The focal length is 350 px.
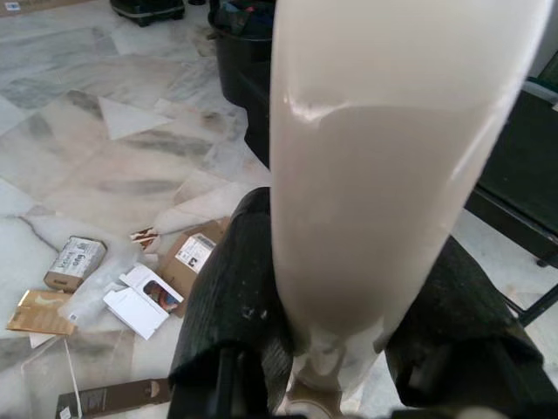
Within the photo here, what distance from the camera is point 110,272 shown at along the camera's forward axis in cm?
76.5

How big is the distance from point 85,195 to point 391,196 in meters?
1.045

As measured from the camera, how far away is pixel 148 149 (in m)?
1.083

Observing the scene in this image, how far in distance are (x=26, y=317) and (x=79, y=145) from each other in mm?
544

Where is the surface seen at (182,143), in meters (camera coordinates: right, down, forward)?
(-0.302, -0.196, 1.109)

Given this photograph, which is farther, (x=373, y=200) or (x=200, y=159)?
(x=200, y=159)

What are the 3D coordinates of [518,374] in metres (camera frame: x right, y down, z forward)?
(0.053, 0.037, 0.078)

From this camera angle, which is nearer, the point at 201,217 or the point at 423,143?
the point at 423,143

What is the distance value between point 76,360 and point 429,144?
84.0cm

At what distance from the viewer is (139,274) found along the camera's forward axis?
2.524 feet

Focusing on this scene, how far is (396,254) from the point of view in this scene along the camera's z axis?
8.4 cm

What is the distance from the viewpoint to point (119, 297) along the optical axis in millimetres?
736

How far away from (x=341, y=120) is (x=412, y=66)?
15mm

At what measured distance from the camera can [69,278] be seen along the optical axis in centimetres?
77.3

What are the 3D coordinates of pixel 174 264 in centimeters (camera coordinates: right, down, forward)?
(-24.1, 13.6, 81.7)

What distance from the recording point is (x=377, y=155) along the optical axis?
2.74 inches

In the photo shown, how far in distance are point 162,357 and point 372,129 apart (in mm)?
776

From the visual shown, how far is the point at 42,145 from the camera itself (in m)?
1.067

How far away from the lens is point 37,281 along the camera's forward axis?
811 mm
